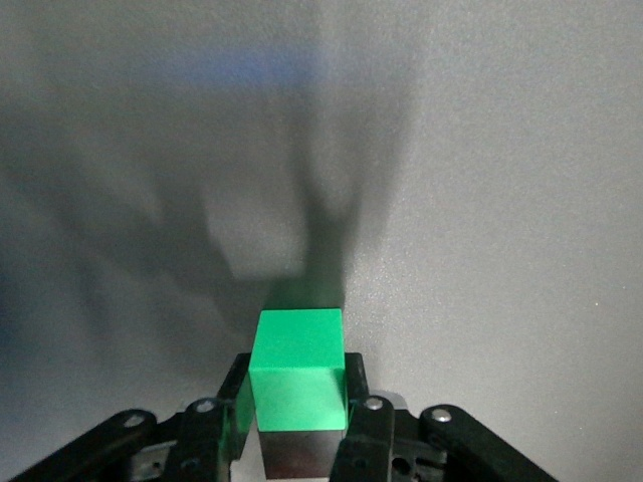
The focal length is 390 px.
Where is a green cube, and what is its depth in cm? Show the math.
Pixel: (297, 367)
Opposite edges: (295, 310), (299, 430)
Span in pixels = sqrt((299 - 295)**2 + (430 - 310)**2) = 120 px
Real span ~ 4.6 cm
Depth = focal length * real span / span in pixels = 390 * 4.6 / 120 = 14.9 cm
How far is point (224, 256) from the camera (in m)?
0.152
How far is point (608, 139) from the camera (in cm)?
13.5
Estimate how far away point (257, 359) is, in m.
0.140
